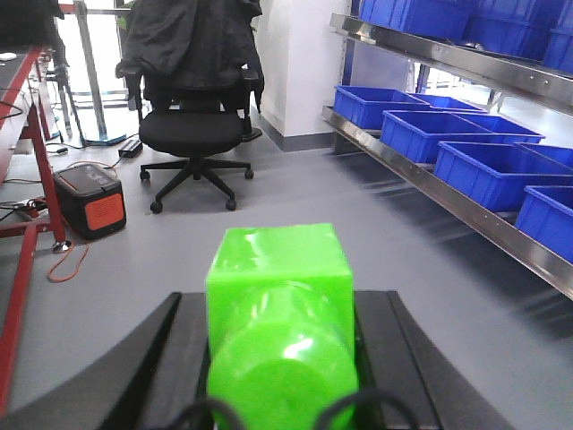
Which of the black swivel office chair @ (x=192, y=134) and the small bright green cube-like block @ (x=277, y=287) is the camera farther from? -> black swivel office chair
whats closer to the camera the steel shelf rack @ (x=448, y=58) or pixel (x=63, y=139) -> steel shelf rack @ (x=448, y=58)
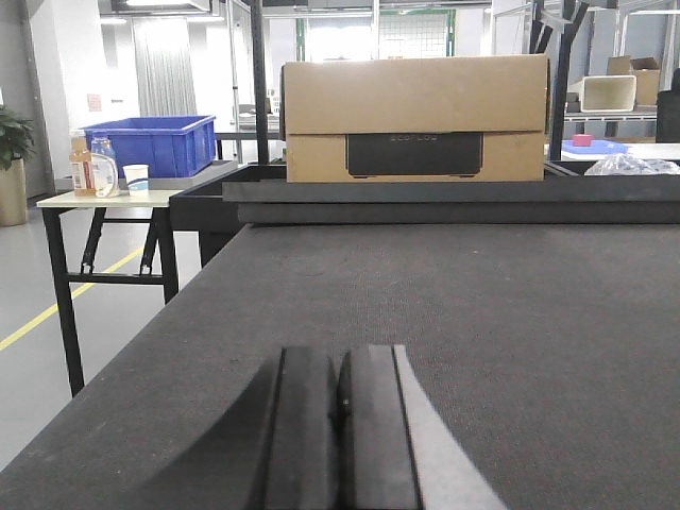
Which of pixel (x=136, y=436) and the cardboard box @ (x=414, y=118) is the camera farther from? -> cardboard box @ (x=414, y=118)
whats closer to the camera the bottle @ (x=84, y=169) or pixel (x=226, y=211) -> pixel (x=226, y=211)
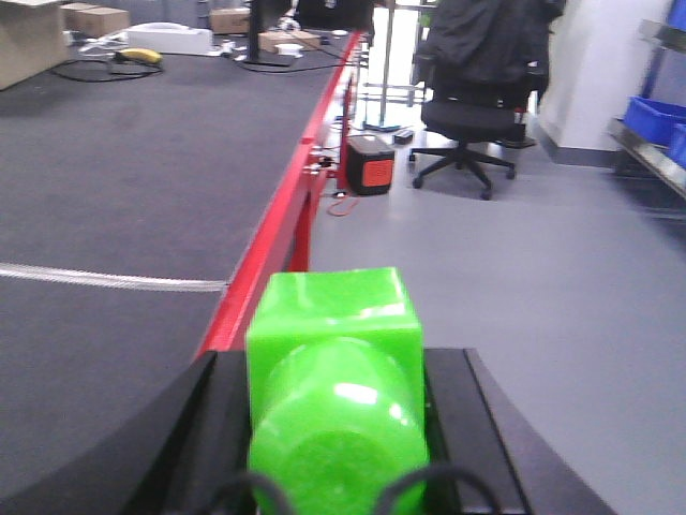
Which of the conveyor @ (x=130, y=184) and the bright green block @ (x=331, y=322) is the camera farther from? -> conveyor
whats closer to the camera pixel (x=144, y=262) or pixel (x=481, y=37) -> pixel (x=144, y=262)
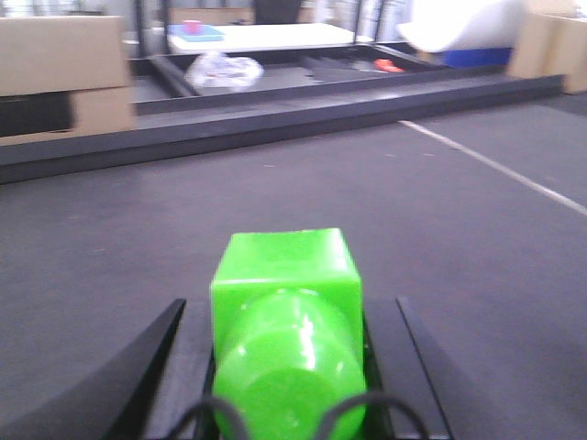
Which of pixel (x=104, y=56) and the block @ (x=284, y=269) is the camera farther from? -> pixel (x=104, y=56)
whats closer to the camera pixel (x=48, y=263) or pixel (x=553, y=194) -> pixel (x=48, y=263)
